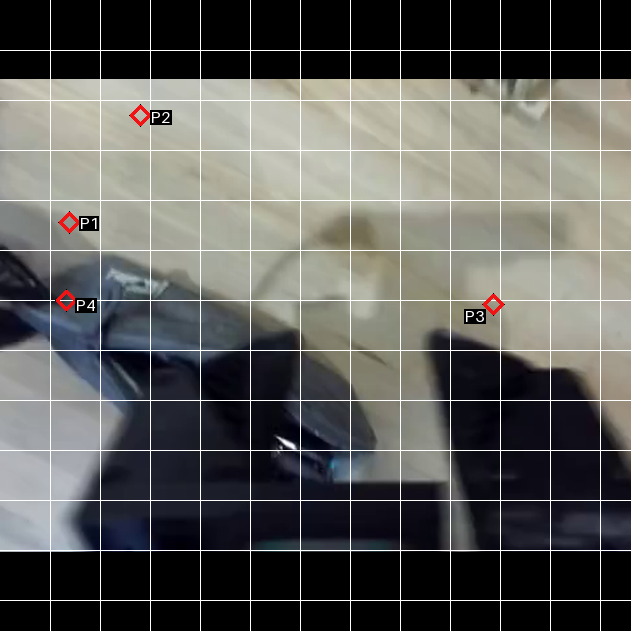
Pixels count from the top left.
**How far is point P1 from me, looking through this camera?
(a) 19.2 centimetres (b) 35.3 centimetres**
(b)

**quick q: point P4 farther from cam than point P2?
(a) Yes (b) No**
(b)

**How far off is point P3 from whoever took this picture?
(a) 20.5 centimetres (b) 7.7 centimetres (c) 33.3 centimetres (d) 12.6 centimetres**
(c)

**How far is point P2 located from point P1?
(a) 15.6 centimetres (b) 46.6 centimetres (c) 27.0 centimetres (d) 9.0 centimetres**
(d)

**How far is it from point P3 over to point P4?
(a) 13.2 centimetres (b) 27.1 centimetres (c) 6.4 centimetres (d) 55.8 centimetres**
(b)

